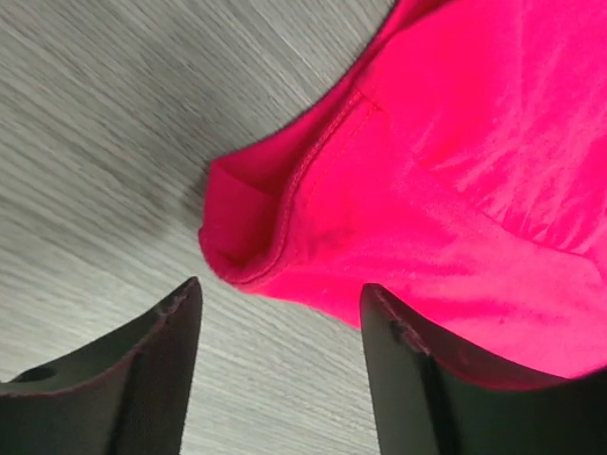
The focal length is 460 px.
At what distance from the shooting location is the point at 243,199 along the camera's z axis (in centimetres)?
16.8

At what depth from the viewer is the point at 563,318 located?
1.014 feet

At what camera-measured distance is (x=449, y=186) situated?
8.01 inches

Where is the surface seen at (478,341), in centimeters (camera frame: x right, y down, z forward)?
(10.6, 6.9, 27.5)

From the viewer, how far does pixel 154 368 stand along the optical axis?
0.093 m

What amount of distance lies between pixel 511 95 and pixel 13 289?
0.653 ft

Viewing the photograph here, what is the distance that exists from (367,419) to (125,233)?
0.183 meters

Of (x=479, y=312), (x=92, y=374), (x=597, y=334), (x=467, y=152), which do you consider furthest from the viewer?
(x=597, y=334)

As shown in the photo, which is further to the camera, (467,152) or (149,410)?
(467,152)

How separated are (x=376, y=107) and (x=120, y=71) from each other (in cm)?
9.2

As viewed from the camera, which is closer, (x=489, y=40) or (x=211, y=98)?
(x=211, y=98)

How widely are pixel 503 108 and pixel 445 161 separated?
3.1 cm

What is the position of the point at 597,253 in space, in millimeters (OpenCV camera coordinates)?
(186, 17, 289)

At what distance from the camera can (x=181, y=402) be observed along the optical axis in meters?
0.118

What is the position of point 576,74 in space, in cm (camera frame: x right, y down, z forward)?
(12.9, -7.2, 21.7)

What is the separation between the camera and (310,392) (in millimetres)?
233

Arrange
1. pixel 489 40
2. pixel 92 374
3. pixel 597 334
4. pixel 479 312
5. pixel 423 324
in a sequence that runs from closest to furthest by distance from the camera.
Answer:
pixel 92 374 < pixel 423 324 < pixel 489 40 < pixel 479 312 < pixel 597 334

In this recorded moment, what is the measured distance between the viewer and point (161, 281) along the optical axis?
171 mm

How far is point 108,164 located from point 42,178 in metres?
0.020

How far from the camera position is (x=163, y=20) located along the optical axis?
13.8 centimetres

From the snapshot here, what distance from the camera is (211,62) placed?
14.9 cm

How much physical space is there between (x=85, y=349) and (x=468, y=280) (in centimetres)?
20.2

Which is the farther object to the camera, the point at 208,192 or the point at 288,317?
the point at 288,317
